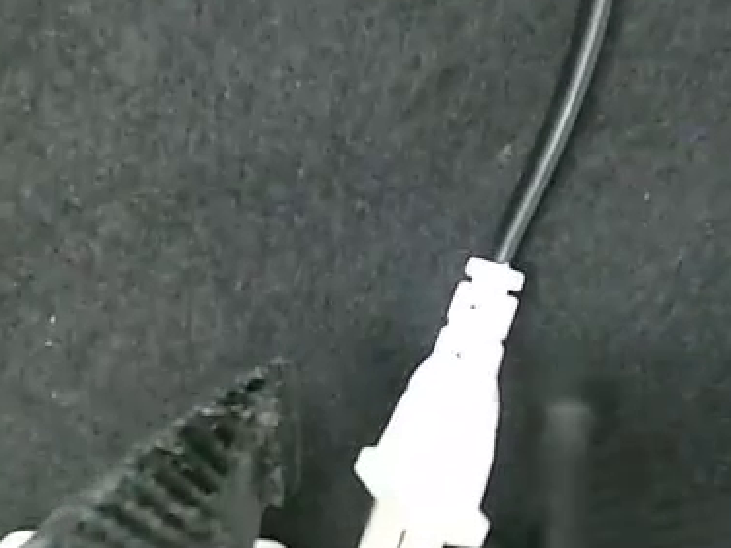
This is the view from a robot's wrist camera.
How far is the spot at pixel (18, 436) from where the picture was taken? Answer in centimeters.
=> 15.0 centimeters
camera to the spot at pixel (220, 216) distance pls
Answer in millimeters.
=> 137 millimeters
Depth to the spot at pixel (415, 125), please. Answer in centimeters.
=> 13.1 centimeters
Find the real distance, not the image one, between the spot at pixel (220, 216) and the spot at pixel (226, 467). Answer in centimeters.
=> 4.4 centimeters
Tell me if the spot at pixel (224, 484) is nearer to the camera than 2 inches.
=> No
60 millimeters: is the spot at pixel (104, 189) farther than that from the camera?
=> Yes
